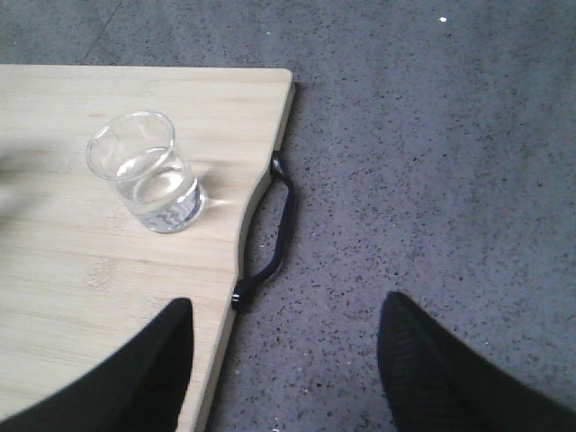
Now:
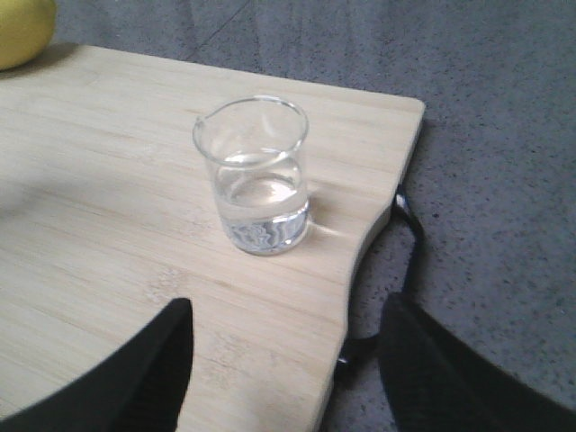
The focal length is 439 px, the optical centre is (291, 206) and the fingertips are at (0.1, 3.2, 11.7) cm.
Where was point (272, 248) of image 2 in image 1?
[177, 226]
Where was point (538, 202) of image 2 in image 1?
[384, 142]
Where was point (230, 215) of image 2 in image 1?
[138, 209]
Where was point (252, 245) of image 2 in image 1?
[162, 227]
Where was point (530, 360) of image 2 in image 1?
[370, 264]
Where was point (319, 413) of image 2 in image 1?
[223, 334]
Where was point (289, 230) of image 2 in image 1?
[188, 208]
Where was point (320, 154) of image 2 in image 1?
[208, 136]
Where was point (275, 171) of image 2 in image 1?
[166, 165]
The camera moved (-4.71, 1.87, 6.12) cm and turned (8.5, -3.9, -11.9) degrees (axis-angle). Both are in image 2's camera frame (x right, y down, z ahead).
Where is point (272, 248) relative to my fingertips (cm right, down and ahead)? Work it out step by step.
Same point in image 1: (177, 226)
Lens distortion: small
Without the rotation = (177, 226) rotated by (-8.5, 3.9, 11.9) degrees = (198, 270)
Parallax in x = 198 - 272 = -74 px
Pixels from centre = 198 - 291 = -93 px
Depth = (focal length * move right - pixels from centre * move ahead) / parallax = (439 * (-4.71) - (-93) * 6.12) / (-74) = (-2067.69 - (-569.16)) / (-74) = -1498.53 / (-74) = 20.3 cm
Right of the camera = (x - centre x) * depth / focal length = (272 - 291) * 20.3 / 439 = -0.9 cm
Down from the camera = (y - centre y) * depth / focal length = (248 - 206) * 20.3 / 439 = 1.9 cm
From the fingertips = (right, down, depth) - fingertips = (-0.9, 1.9, 20.3) - (0.1, 3.2, 11.7) = (-1.0, -1.3, 8.6) cm
Between the fingers? no
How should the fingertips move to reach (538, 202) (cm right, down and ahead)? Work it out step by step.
Same point in image 1: (384, 142)
Lens distortion: small
Without the rotation = (384, 142) rotated by (-8.5, 3.9, 11.9) degrees = (419, 230)
Parallax in x = 419 - 538 = -119 px
Pixels from centre = 419 - 291 = 128 px
Depth = (focal length * move right - pixels from centre * move ahead) / parallax = (439 * (-4.71) - 128 * 6.12) / (-119) = (-2067.69 - 783.36) / (-119) = -2851.05 / (-119) = 24.0 cm
Right of the camera = (x - centre x) * depth / focal length = (538 - 291) * 24.0 / 439 = 13.5 cm
Down from the camera = (y - centre y) * depth / focal length = (202 - 206) * 24.0 / 439 = -0.2 cm
From the fingertips = (right, down, depth) - fingertips = (13.5, -0.2, 24.0) - (0.1, 3.2, 11.7) = (13.4, -3.4, 12.3) cm
Between the fingers? no
